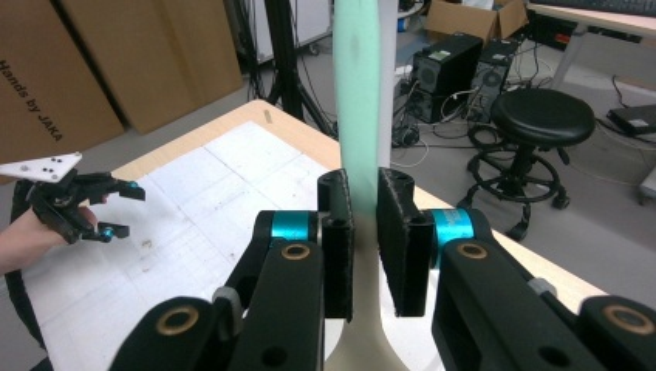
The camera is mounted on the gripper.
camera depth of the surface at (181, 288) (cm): 50.4
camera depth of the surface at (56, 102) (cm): 164.9
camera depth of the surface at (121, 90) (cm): 175.0
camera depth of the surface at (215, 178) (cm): 67.7
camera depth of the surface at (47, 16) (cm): 147.5
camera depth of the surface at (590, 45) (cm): 245.1
